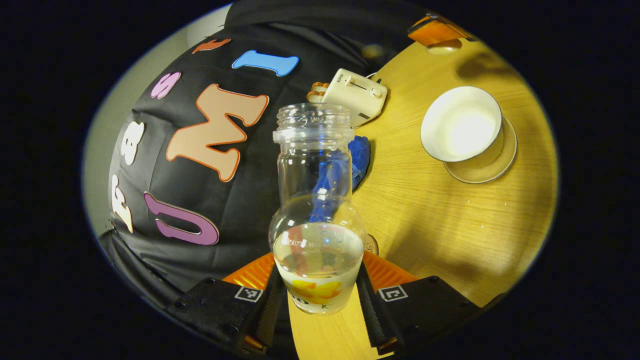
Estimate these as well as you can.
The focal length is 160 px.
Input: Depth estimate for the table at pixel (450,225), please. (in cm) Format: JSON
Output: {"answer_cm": 12.1}
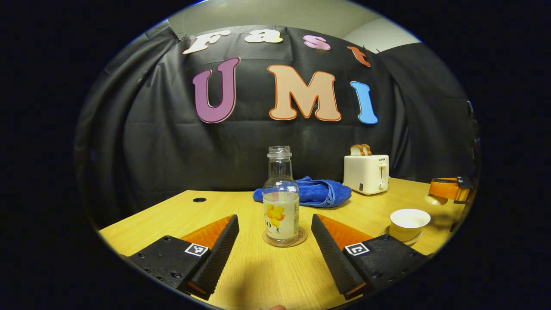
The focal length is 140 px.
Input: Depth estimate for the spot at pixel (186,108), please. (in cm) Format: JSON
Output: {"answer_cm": 48.4}
